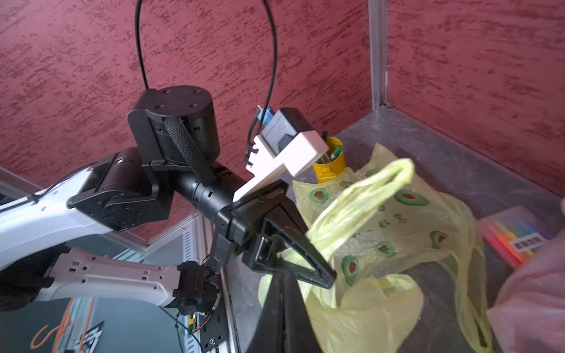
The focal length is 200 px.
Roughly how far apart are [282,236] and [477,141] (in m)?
0.608

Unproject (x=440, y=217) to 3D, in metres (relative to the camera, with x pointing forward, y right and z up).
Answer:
(0.409, 0.333, -0.087)

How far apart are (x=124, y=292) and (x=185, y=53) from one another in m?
0.478

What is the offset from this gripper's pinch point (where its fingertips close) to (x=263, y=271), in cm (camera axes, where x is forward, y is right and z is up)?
(9.9, -1.6, -4.0)

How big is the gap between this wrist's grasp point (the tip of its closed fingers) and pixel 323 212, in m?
0.090

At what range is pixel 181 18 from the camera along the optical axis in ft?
1.391

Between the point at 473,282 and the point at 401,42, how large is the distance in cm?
56.1

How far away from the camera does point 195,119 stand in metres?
0.173

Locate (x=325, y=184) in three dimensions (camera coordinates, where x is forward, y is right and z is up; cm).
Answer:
(52.9, 12.3, -2.8)

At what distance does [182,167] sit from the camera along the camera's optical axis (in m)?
0.197

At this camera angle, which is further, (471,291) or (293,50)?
(293,50)

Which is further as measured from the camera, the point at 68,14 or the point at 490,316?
the point at 68,14

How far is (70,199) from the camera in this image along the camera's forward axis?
19.8 centimetres

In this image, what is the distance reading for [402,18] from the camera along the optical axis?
0.516 meters

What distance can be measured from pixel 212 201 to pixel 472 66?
1.920 feet

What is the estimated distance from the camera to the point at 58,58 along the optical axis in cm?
39.3

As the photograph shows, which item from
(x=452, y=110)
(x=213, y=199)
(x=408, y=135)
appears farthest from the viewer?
(x=408, y=135)

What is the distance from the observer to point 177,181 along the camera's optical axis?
0.739 ft

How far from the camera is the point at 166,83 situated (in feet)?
1.584

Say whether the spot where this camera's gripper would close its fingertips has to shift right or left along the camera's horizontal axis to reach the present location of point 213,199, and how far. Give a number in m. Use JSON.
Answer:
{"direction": "left", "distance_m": 0.068}

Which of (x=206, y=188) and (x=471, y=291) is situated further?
(x=471, y=291)

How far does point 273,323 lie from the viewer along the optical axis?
0.066 m

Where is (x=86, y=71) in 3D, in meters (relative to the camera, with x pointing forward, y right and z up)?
(0.419, -0.409, 0.199)

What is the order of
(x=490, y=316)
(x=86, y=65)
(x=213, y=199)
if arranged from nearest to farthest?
1. (x=213, y=199)
2. (x=490, y=316)
3. (x=86, y=65)

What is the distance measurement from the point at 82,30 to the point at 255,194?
19.39 inches

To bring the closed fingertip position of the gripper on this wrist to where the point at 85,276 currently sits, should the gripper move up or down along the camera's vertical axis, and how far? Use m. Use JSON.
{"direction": "down", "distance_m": 0.108}

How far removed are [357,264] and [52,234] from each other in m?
0.498
